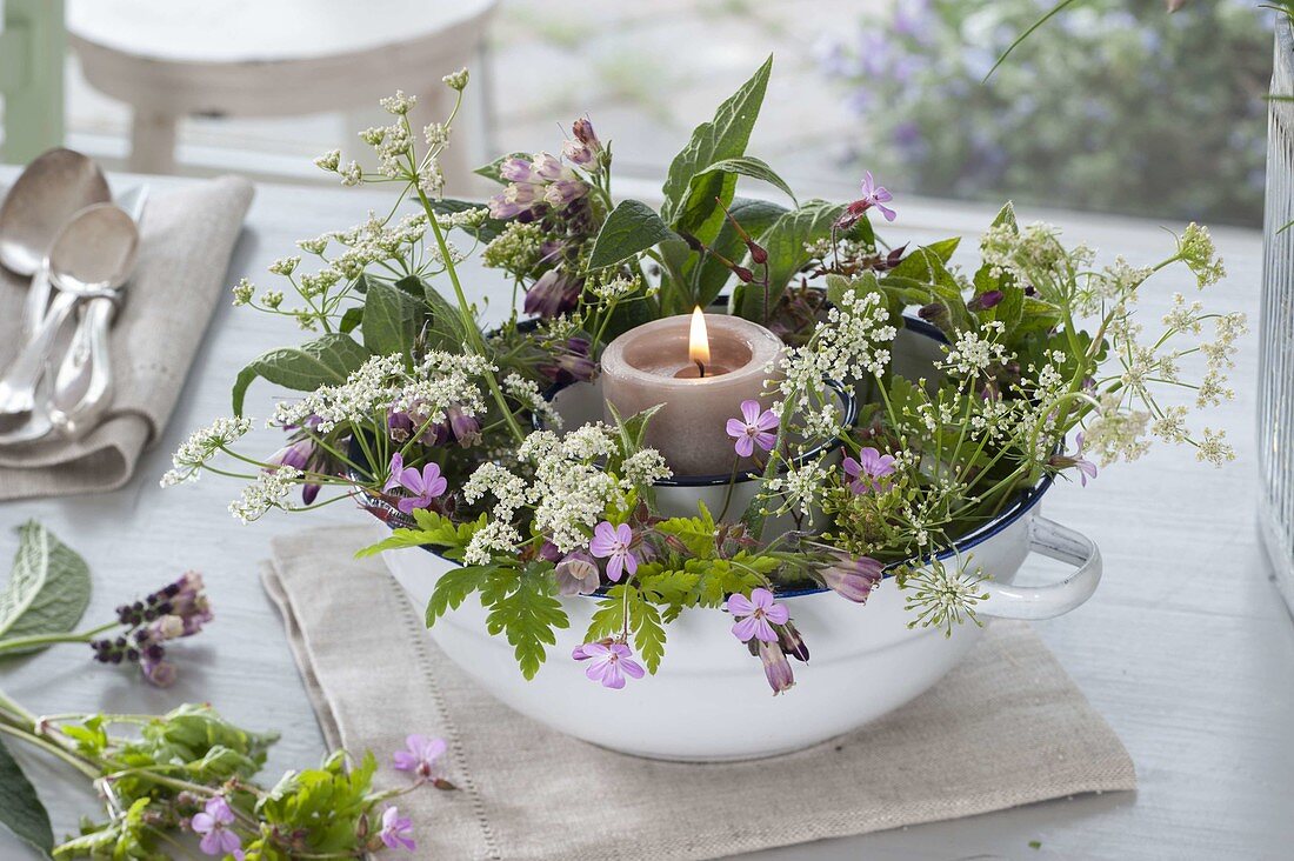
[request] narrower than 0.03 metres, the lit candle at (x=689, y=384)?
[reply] No.
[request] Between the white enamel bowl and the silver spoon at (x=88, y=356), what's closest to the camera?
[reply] I'd say the white enamel bowl.
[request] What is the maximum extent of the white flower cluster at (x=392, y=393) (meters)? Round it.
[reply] around 0.08 metres
